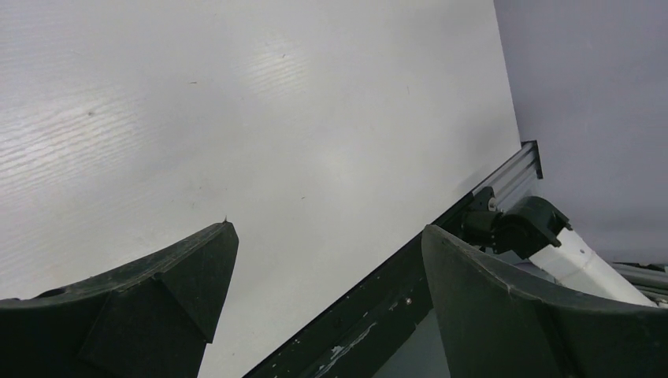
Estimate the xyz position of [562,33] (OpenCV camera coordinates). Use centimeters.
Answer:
(41.5, -29.6, 62.6)

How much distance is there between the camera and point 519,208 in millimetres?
499

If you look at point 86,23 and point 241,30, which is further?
point 241,30

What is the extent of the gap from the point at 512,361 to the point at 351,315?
1.340 feet

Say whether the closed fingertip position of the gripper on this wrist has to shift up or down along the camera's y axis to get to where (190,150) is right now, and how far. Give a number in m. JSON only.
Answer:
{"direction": "up", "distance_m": 0.058}

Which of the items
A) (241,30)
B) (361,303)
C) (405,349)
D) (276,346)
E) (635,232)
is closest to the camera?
(241,30)

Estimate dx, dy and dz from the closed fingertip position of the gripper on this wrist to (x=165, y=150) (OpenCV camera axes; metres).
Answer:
(-0.155, -0.055, 0.164)

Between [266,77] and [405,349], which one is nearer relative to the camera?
[266,77]

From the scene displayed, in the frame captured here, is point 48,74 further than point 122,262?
No

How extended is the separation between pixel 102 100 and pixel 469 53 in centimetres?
55.4

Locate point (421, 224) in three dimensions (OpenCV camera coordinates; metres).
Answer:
(0.131, 0.050, 0.539)

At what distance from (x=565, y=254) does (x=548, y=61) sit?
40.7 cm

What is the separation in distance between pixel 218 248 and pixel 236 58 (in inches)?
10.99

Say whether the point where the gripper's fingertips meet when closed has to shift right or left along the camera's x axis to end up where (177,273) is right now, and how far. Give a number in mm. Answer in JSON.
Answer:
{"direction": "left", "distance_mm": 41}

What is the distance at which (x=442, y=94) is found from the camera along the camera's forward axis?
1.824 feet

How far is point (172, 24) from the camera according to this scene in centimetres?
31.2

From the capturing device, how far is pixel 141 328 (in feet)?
0.260

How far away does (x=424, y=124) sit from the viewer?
1.746ft

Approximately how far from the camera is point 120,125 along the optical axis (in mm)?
291

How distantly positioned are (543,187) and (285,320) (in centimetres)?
68.7

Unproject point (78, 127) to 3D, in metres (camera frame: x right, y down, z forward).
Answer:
(-0.211, -0.053, 0.274)

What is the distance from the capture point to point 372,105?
46.4 cm

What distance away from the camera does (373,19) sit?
45.9 cm

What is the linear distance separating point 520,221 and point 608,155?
1.165ft

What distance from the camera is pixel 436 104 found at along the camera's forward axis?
21.57 inches

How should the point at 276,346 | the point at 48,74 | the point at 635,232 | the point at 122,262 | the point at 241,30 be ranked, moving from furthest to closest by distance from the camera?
the point at 635,232
the point at 276,346
the point at 241,30
the point at 122,262
the point at 48,74

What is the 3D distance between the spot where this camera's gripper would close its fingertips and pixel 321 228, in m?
0.276
